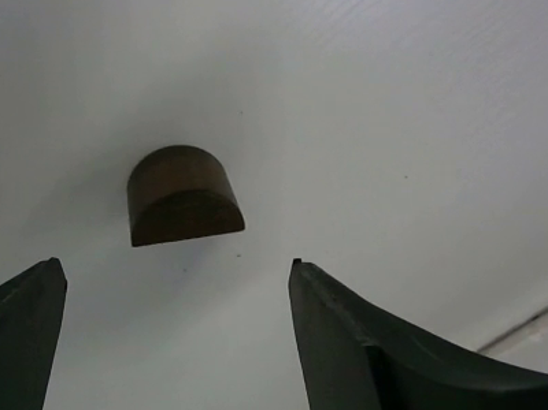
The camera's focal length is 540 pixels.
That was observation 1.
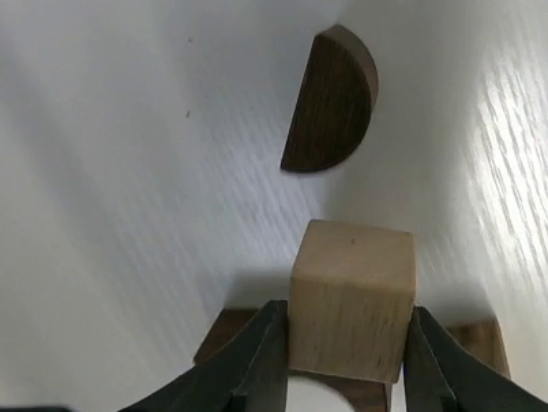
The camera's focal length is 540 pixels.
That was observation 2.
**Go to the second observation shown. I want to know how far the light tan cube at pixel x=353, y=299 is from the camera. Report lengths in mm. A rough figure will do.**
131 millimeters

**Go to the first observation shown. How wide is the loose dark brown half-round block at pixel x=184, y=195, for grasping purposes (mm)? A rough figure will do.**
33 millimeters

